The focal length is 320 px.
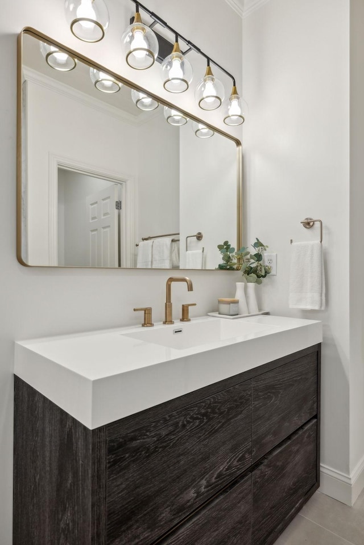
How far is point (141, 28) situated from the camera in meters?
1.25

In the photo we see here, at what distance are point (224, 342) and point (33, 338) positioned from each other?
0.64 metres

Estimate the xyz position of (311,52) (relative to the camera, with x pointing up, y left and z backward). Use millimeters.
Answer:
(1153, -677, -1686)

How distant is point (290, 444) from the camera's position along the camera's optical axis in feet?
4.32

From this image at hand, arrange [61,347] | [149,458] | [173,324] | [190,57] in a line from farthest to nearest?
[190,57], [173,324], [61,347], [149,458]

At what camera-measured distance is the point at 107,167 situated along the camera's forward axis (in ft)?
4.25

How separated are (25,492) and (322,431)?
1338 millimetres

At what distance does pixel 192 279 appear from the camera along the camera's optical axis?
166cm

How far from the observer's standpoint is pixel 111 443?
2.35 ft

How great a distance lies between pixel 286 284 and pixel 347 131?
811 mm

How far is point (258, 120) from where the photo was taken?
1918mm

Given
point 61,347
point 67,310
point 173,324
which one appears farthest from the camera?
point 173,324

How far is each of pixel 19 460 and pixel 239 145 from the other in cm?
187

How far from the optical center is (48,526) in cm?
87

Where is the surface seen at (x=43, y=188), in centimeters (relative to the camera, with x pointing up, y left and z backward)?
(29, 48, -112)

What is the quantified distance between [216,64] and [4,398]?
6.17 feet

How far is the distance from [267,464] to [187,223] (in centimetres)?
109

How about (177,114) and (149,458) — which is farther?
(177,114)

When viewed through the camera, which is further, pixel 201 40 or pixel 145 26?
pixel 201 40

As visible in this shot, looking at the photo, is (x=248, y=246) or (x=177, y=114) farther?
(x=248, y=246)

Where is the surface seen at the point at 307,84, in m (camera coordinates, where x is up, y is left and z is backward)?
(1.00, -0.66, -1.70)

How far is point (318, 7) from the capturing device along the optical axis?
166 cm

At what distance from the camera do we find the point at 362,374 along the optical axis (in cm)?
169
